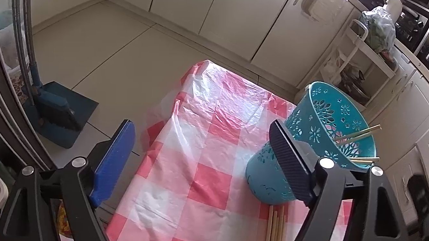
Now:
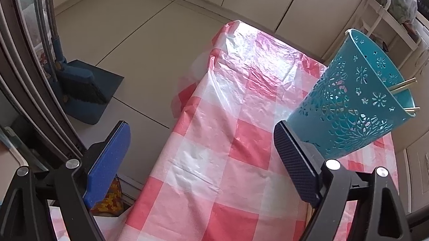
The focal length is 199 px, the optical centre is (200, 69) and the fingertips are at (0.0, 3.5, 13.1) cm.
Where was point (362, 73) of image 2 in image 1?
[315, 132]
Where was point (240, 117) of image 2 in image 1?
[200, 161]
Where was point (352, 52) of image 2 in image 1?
[308, 111]
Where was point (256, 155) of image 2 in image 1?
[214, 196]
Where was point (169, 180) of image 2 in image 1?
[132, 217]
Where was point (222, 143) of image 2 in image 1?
[181, 186]
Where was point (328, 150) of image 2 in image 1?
[284, 194]
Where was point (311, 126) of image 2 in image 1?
[268, 173]
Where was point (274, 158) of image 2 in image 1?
[232, 199]
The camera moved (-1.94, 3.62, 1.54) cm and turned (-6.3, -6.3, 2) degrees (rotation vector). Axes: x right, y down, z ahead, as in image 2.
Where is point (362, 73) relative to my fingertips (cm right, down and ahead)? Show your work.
Match in image 1: (315, 132)
Lens distortion: too large to triangulate
Depth by eye ≈ 13.8 cm
Right of the camera ≈ 14.9 cm
Down from the camera ≈ 0.4 cm
From the fingertips = (right, down, depth) - fingertips = (14.9, 0.4, 13.8) - (0.0, 3.5, 13.1) = (14.9, -3.1, 0.7) cm
Would the fingertips close on that exact spot? no
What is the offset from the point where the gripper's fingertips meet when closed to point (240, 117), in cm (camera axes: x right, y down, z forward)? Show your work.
Match in image 1: (200, 161)
Lens distortion: too large to triangulate
Depth by eye ≈ 25.0 cm
Right of the camera ≈ 5.2 cm
Down from the camera ≈ 6.2 cm
From the fingertips = (right, down, depth) - fingertips = (5.2, 6.2, 25.0) - (0.0, 3.5, 13.1) = (5.2, 2.7, 11.9) cm
Would the fingertips close on that exact spot? no
